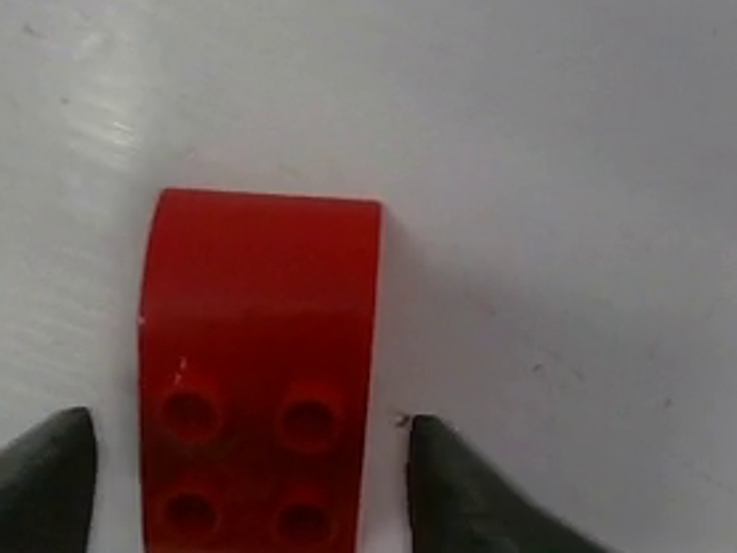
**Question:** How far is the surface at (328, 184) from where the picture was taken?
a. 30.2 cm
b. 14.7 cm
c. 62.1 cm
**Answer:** b.

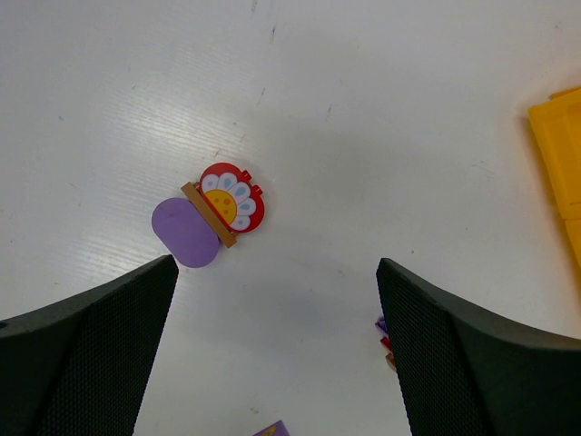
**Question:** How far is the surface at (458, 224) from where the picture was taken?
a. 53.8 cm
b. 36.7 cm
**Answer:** b.

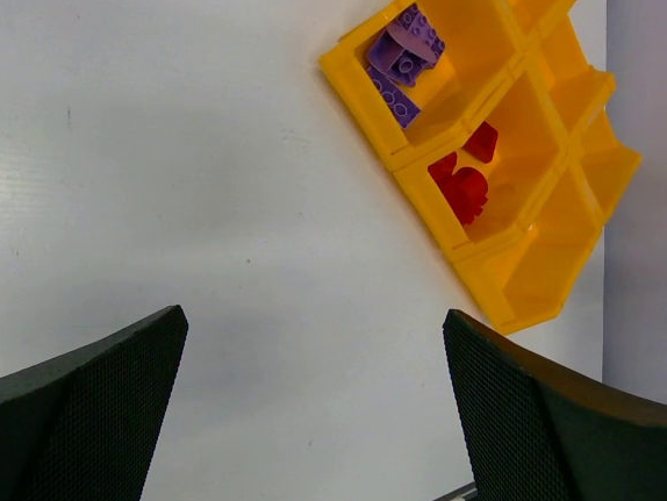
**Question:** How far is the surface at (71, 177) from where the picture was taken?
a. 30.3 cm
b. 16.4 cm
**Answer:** a.

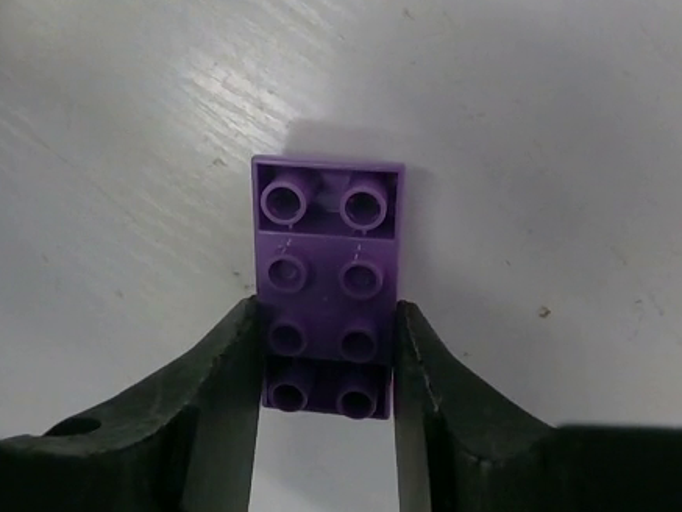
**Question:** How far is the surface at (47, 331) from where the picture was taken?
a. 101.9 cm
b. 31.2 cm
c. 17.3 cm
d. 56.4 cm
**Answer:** c.

